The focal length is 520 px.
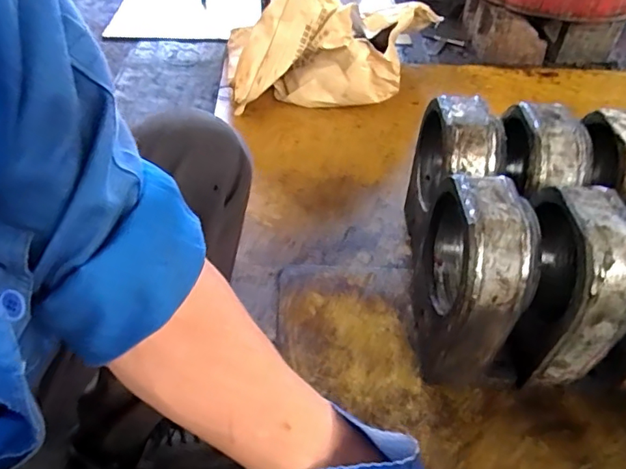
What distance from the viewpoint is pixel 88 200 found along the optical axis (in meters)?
0.289

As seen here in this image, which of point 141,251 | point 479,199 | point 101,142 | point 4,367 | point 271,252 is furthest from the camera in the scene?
point 271,252

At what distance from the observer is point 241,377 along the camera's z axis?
344mm

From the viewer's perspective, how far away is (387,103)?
1.546m

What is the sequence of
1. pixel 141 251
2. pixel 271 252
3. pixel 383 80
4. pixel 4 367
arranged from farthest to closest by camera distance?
pixel 383 80, pixel 271 252, pixel 141 251, pixel 4 367

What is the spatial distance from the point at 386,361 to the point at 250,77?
85.6cm

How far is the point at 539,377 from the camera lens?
0.820m

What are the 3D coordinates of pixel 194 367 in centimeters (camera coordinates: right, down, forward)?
(-7.8, 8.8, 33.9)

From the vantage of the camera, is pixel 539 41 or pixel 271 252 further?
pixel 539 41

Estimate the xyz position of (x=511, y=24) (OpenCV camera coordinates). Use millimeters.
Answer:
(643, -681, 1670)

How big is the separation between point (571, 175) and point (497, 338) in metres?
0.315

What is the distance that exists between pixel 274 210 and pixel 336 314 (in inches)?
12.74

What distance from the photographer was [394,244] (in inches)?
43.91

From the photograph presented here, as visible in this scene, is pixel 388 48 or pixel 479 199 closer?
pixel 479 199

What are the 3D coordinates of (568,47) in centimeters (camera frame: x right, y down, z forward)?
(91.0, -66.9, 183.9)

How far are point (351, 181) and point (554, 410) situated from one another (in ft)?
2.223

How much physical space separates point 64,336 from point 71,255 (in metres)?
0.065

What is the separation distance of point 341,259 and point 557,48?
1.350 meters

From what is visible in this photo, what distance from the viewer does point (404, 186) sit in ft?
4.089

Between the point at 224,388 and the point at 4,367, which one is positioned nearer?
the point at 4,367

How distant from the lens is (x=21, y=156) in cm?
25.9

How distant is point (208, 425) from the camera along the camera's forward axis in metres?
0.345

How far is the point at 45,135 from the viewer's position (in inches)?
10.28
